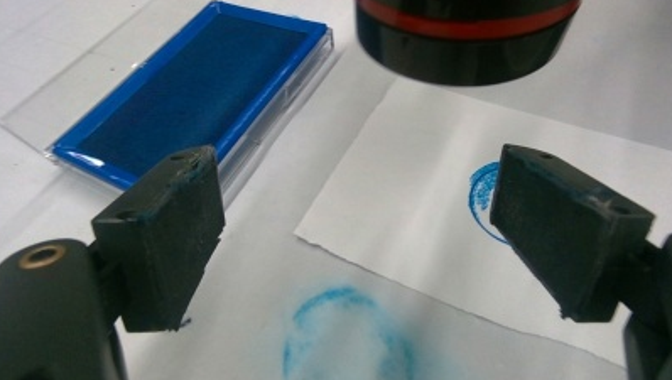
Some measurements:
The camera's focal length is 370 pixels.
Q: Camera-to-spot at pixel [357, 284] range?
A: 14.2 cm, roughly.
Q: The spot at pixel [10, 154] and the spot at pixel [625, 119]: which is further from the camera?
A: Looks like the spot at pixel [10, 154].
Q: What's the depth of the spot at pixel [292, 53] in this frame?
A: Around 20.0 cm.
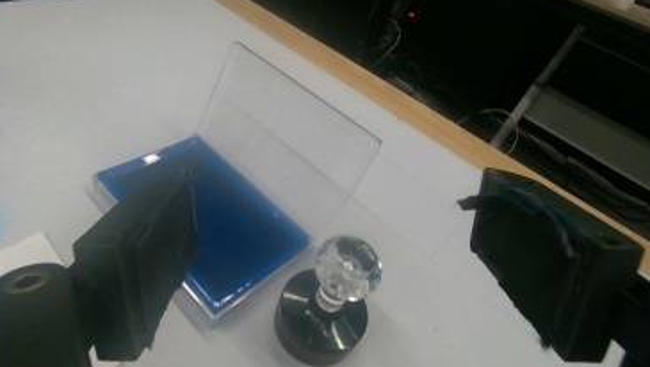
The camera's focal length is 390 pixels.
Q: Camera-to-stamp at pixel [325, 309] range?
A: 21.4 cm, roughly.
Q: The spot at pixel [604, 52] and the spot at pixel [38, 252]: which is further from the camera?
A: Looks like the spot at pixel [604, 52].
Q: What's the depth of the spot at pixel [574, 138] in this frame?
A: Around 153.6 cm.
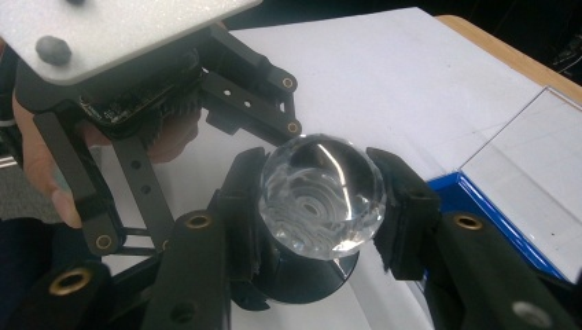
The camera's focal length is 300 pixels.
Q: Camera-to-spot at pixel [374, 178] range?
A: 8.2 cm, roughly.
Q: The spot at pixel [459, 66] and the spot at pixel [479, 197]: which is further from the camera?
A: Looks like the spot at pixel [459, 66].
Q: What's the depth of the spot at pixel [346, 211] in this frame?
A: Around 7.6 cm.
